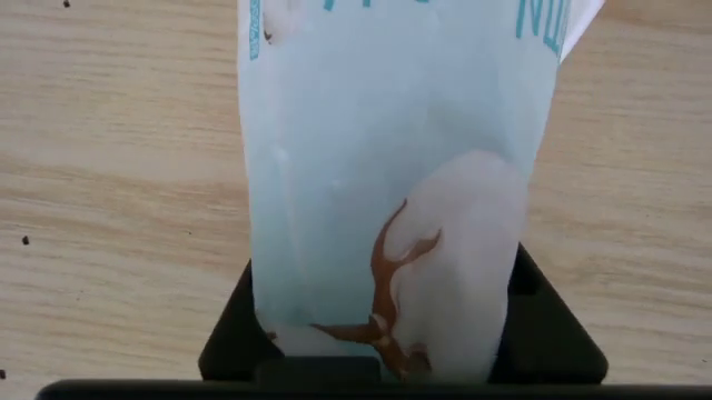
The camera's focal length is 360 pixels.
The distance from the camera to the point at (581, 257) is 143 millimeters.
The estimated depth of the point at (22, 149) from the camera is 153 millimeters.
The point at (229, 99) lies at roughly 149 millimeters from the camera.
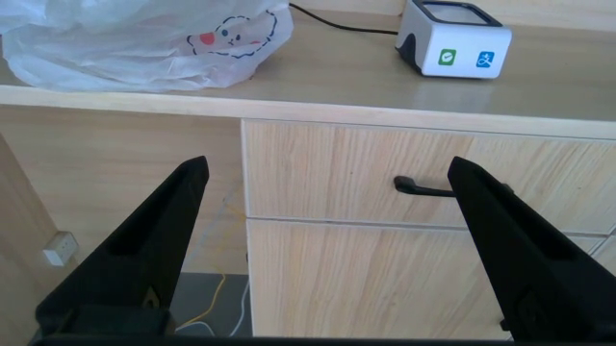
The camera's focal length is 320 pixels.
The distance from the camera to the point at (339, 122) is 279 millimeters.
The estimated depth of the point at (261, 190) from the camera is 334 millimeters.
The point at (267, 208) lies at roughly 351 millimeters from the camera.
